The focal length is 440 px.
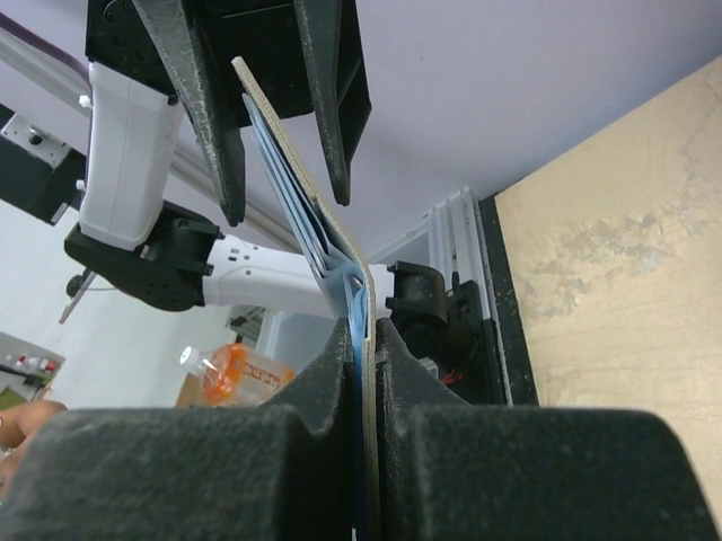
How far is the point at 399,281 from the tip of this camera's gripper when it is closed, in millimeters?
341

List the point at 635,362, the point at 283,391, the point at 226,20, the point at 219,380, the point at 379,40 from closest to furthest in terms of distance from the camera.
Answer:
the point at 283,391
the point at 226,20
the point at 635,362
the point at 379,40
the point at 219,380

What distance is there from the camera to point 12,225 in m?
2.363

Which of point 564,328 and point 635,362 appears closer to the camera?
point 635,362

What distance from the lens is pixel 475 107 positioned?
0.631 m

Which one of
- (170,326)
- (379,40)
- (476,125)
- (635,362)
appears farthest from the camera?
(170,326)

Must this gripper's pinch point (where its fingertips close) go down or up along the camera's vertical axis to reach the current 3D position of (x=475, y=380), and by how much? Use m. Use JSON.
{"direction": "down", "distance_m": 0.108}

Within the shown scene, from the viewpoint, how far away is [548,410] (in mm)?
34

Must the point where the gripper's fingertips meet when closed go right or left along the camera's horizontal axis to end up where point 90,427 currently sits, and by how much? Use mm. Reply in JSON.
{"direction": "left", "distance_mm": 20}

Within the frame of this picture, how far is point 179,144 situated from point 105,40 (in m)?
0.454

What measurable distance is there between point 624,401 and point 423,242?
1.381ft

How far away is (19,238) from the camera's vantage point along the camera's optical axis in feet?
7.771

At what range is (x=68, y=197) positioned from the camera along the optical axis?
1.053 metres

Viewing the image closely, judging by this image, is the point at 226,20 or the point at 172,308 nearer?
the point at 226,20

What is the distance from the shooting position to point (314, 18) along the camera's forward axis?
0.530 feet

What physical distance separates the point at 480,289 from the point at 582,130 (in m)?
0.283

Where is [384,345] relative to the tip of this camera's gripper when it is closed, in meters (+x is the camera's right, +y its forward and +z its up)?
(0.005, -0.037, -0.002)

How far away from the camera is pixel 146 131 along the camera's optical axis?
317mm

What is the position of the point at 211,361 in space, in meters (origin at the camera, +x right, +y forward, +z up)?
(-0.259, 0.727, -0.140)

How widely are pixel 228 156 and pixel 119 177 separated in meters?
0.243

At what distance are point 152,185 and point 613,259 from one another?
1.535ft

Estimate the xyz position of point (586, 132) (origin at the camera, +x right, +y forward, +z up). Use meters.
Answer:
(0.318, 0.643, 0.211)

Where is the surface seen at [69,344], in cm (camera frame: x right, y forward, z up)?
(-164.1, 240.2, -37.2)

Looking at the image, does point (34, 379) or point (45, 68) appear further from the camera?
point (34, 379)

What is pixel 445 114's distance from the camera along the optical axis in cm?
64.2

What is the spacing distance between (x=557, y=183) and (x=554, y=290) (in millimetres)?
174

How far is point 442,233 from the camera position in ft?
2.397
